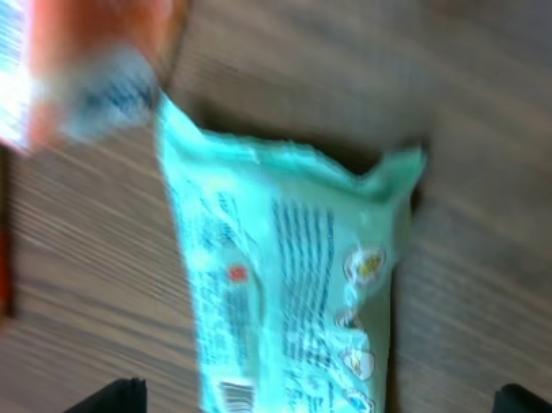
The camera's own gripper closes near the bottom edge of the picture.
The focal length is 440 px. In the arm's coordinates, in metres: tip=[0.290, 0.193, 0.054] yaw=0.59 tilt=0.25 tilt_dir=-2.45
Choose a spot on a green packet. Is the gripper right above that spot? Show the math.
Green packet: pixel (292, 226)
Where the gripper would land: (350, 318)
Gap right in the picture ≈ -0.017 m
Gap up in the picture ≈ 0.026 m
Picture right, in the arm's axes = (cos(yaw), sin(yaw)) = (cos(0.59), sin(0.59)) = (0.831, 0.556)
Picture up, in the arm's axes = (-sin(yaw), cos(yaw)) = (-0.556, 0.831)
Move = gap right × picture right + gap up × picture up = -0.017 × (0.831, 0.556) + 0.026 × (-0.556, 0.831) = (-0.029, 0.012) m
Goal = tip + move = (0.290, 0.193) + (-0.029, 0.012) = (0.261, 0.205) m
Length of the move = √((-0.029)² + 0.012²) = 0.031 m
Lined up (within 0.02 m)? 0.031 ≥ 0.02, so no
